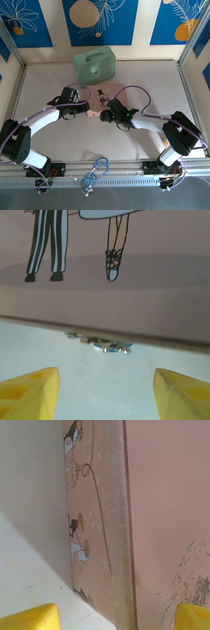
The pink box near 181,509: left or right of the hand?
My answer: right.
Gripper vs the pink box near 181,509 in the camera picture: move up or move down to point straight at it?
I'd say up.
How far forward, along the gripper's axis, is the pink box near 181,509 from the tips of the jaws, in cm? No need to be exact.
It's 3 centimetres.
